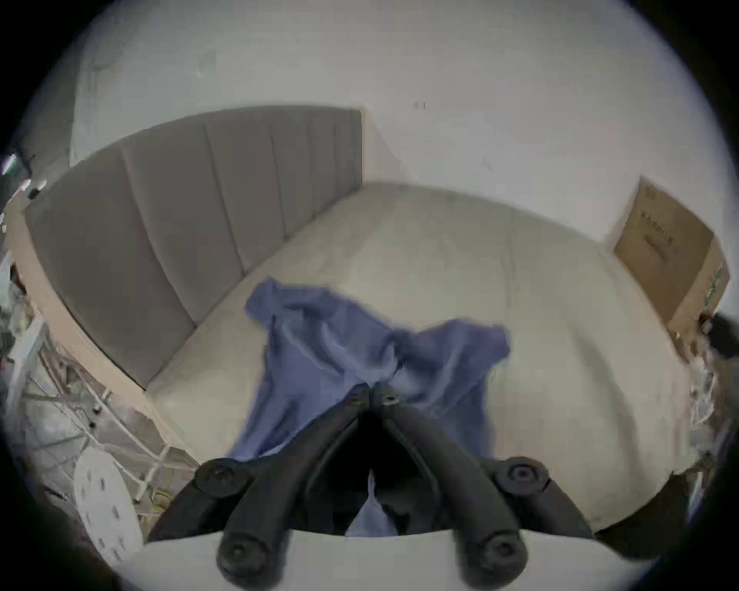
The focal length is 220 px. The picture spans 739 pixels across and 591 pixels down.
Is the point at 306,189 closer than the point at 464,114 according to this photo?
Yes

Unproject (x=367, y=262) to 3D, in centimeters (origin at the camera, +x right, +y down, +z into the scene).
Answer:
(-0.5, -7.3, 47.1)

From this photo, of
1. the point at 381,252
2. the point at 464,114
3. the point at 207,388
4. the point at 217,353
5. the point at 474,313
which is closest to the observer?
the point at 207,388

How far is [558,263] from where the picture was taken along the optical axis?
49.8 cm

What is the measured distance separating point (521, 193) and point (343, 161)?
82.5 centimetres

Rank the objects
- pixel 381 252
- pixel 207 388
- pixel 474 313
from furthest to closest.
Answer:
pixel 381 252 → pixel 474 313 → pixel 207 388

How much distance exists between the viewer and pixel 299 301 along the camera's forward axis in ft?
1.180

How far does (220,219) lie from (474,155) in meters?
1.001

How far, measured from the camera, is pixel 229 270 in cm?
38.0

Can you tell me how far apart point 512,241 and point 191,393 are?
85.0 cm

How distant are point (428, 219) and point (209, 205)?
597mm

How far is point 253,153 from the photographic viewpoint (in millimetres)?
344

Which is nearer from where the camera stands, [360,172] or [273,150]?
[273,150]

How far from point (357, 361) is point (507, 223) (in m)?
0.746

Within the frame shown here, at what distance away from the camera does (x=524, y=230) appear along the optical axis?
65.0 centimetres

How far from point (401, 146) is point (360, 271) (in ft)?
2.578

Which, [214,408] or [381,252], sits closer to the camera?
[214,408]

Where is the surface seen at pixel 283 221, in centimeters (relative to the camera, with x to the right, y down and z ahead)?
(-21.8, -19.1, 50.7)

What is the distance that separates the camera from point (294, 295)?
372 millimetres

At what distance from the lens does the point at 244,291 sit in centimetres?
40.8

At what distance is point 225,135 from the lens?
0.264 m

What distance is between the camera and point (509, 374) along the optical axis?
27.0 centimetres

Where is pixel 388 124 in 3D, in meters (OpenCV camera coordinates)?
(0.085, -0.791, 0.806)
